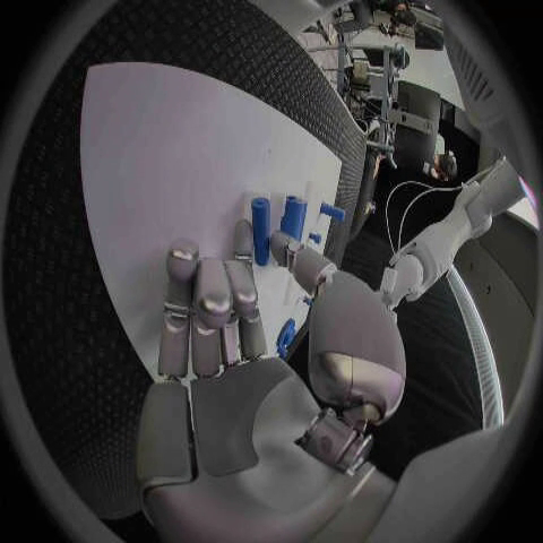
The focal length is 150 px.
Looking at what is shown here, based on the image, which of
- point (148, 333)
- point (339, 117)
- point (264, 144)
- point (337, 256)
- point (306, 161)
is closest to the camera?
point (148, 333)

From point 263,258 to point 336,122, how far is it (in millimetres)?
264

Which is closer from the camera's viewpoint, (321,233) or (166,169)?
(166,169)

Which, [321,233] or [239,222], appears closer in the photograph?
[239,222]

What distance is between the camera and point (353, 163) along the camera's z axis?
1.231ft

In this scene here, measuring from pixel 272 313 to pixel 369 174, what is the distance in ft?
4.778

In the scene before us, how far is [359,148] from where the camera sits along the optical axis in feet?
1.268

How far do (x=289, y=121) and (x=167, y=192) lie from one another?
0.441 ft

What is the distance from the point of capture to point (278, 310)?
0.260m

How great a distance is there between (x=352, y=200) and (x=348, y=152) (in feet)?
0.686

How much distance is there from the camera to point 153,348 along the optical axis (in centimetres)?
9.6

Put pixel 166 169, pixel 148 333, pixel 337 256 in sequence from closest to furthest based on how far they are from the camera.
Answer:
pixel 166 169, pixel 148 333, pixel 337 256

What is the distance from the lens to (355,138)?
0.332 m

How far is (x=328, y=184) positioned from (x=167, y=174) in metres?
0.268

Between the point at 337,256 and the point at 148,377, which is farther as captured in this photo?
the point at 337,256

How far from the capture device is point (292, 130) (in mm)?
139

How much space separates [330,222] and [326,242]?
0.143 feet

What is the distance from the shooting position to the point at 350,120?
0.269m

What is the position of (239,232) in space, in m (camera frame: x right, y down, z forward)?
(-0.025, -0.025, 0.123)

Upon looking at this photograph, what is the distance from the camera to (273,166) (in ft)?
0.451

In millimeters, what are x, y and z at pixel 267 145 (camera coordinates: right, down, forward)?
(-1, -93, 122)

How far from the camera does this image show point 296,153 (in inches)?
6.20

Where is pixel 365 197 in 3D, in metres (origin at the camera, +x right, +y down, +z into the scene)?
(0.921, -0.556, 1.196)
